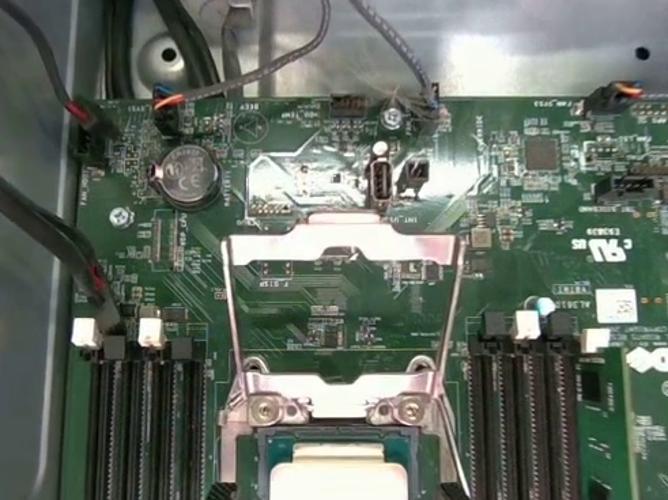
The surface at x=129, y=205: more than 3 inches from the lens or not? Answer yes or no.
Yes
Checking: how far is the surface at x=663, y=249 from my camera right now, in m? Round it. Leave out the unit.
0.19
